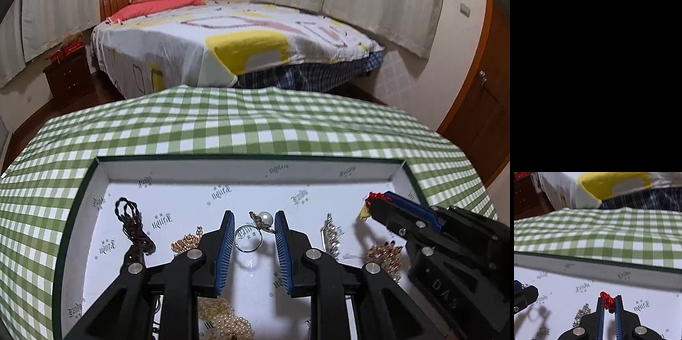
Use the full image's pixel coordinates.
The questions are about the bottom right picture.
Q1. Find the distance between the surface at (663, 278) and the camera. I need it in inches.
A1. Around 6.0 inches.

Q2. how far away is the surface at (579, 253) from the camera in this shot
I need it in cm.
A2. 23.0 centimetres or so.

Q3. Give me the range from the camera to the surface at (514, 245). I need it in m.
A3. Its depth is about 0.305 metres.

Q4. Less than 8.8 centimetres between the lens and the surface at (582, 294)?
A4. nope

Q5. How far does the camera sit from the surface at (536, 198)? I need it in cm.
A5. 187.8 centimetres.

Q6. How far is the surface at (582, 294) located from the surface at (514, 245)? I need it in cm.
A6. Just about 22.3 centimetres.

